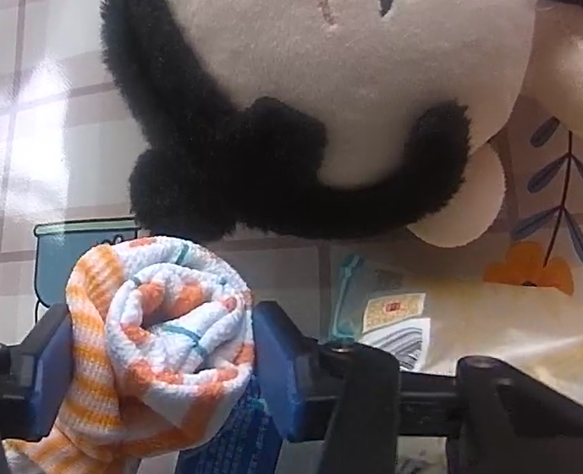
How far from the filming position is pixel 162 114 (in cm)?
18.0

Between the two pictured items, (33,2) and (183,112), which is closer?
(183,112)

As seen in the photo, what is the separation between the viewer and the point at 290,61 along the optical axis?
15.9 cm

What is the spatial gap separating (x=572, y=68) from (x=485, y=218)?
0.181 feet

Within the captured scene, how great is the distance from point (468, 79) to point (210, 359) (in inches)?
3.83

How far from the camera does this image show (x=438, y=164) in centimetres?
17.1

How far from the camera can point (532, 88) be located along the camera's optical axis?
7.71 inches

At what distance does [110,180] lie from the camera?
0.865 feet

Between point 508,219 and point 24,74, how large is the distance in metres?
0.23

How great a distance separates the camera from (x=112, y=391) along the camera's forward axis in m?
0.13

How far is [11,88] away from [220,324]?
218 mm

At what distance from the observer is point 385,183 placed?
174 millimetres

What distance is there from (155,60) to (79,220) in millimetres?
110

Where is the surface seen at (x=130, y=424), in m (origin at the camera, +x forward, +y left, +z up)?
(0.128, 0.033, -0.040)

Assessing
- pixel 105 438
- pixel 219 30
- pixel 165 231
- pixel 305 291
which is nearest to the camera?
pixel 105 438

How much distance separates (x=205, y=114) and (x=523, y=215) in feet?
0.44

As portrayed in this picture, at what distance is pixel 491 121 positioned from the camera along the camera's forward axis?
173 millimetres

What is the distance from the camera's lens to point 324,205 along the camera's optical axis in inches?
7.03

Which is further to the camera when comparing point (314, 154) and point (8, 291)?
point (8, 291)

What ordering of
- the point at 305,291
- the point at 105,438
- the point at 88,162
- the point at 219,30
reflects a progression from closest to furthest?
the point at 105,438 < the point at 219,30 < the point at 305,291 < the point at 88,162

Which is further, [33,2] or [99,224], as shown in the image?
[33,2]

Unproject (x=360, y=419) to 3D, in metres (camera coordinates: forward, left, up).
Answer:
(0.081, -0.010, -0.024)

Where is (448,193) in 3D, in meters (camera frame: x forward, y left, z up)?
(0.177, -0.045, 0.012)
